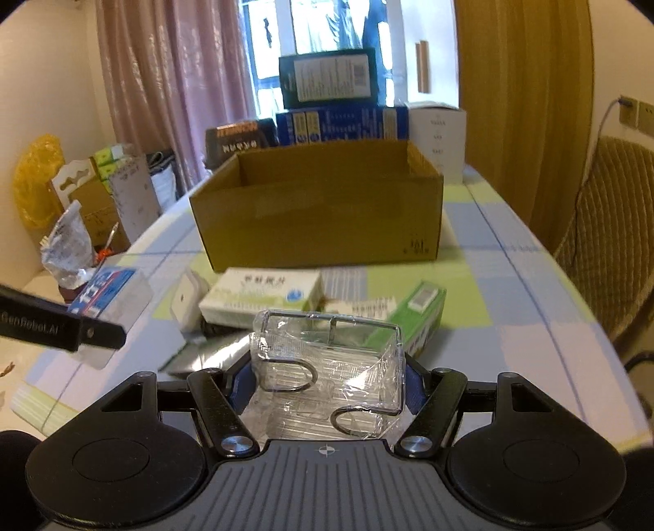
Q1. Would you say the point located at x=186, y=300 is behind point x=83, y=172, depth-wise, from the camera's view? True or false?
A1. false

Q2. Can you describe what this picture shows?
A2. A robot gripper faces a table with a checked cloth, crowded with an open cardboard box, assorted smaller boxes and a clear plastic case, with a curtained window behind.

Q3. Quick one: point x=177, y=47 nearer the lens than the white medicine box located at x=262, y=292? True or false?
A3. false

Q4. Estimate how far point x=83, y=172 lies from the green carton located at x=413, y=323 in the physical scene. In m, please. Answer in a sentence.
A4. A string stretched from the green carton located at x=413, y=323 to point x=83, y=172 would measure 1.780 m.

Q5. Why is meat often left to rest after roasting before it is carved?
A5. Resting helps the meat keep its juices when it is cut.

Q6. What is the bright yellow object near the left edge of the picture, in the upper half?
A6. A crumpled yellow plastic bag

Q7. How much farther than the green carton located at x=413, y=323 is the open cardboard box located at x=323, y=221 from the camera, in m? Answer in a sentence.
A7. The additional distance from the camera to the open cardboard box located at x=323, y=221, beyond the green carton located at x=413, y=323, is 0.137 m.

